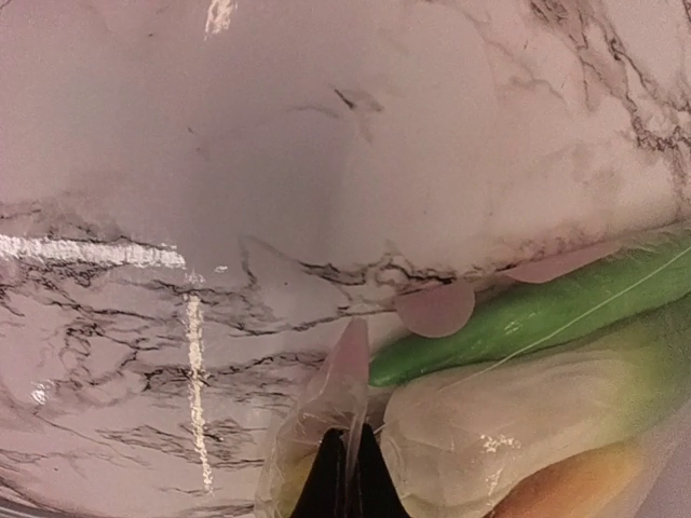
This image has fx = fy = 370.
Check: the surface at x=200, y=76 nearer than 20 cm to camera? Answer: yes
At what distance from the camera does the surface at x=80, y=234 appear? Answer: It's 8.8 cm away.
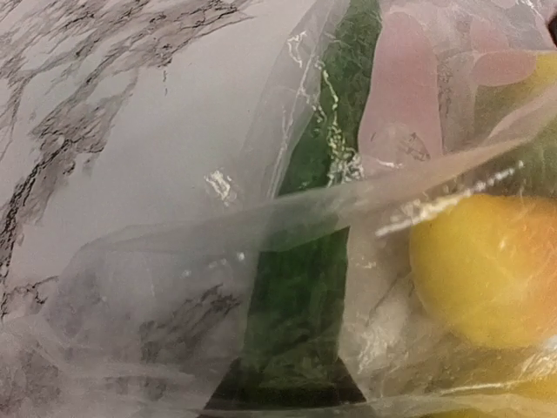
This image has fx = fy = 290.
Check: the surface at x=437, y=12 nearer than 6.1 cm to camera? Answer: no
At what distance from the camera does the surface at x=166, y=204 appear? Answer: It's 10.1 cm away.
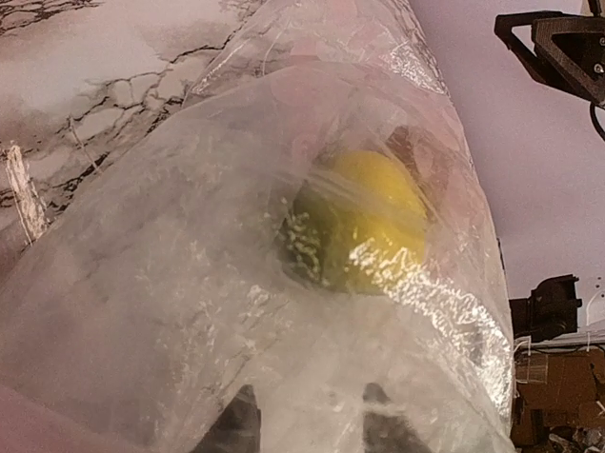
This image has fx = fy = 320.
Check: the surface at x=578, y=246 nearer than 40 cm to camera? Answer: no
At what distance from the camera does the surface at x=519, y=366 appear? Answer: It's 64.9 cm away.
